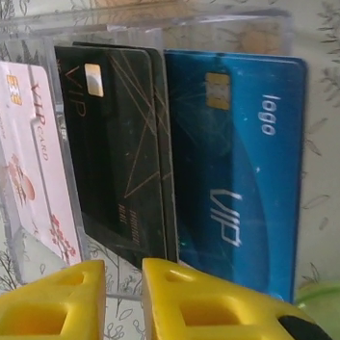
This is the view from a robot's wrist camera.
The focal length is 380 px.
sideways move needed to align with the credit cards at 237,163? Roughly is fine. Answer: Right by 4 cm
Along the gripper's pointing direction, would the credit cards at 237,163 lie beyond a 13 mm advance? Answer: Yes
